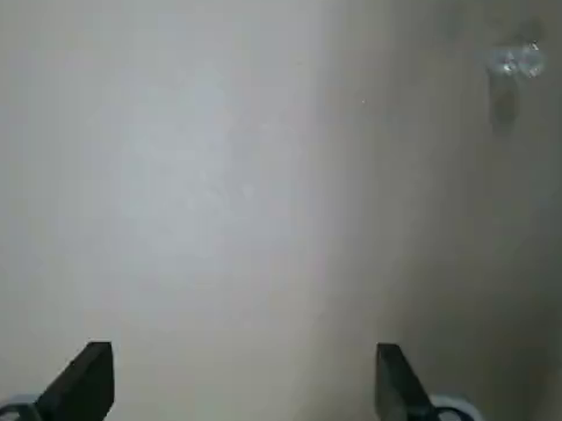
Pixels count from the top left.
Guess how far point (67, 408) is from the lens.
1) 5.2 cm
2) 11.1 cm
2
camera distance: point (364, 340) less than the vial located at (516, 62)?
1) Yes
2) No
2
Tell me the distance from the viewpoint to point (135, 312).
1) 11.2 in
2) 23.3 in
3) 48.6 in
2
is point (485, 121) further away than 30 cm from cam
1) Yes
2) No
1
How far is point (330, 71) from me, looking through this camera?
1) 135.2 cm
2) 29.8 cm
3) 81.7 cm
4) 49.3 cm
4
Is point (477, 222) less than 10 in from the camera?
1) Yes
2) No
2
